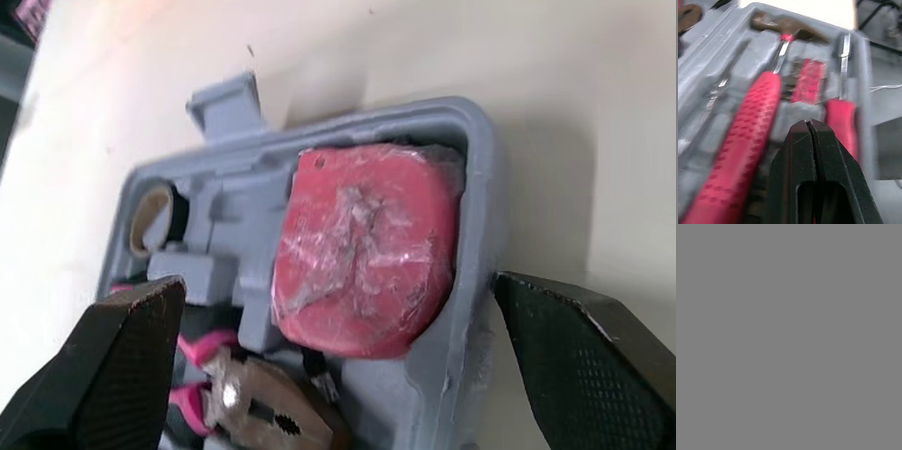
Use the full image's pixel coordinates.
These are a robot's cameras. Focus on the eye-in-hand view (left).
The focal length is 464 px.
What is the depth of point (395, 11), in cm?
15.4
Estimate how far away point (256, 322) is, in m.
0.153
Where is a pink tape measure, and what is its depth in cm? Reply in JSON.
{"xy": [364, 252], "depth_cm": 11.5}
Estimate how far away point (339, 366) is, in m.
0.131
